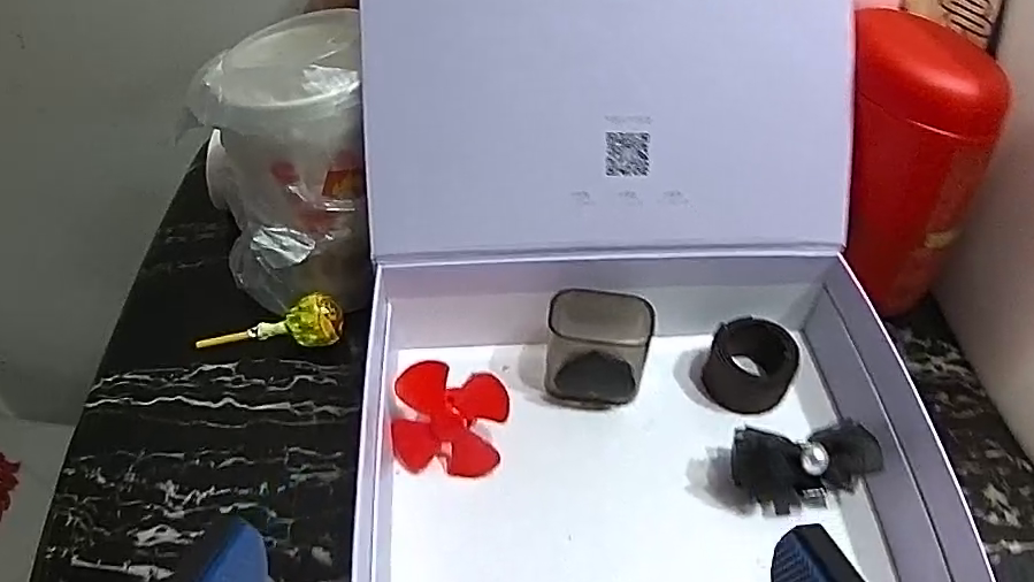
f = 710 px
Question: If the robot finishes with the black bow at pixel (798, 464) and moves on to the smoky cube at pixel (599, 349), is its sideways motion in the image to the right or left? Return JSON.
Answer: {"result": "left"}

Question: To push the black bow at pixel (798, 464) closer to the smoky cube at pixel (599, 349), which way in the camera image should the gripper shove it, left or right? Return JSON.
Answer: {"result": "left"}

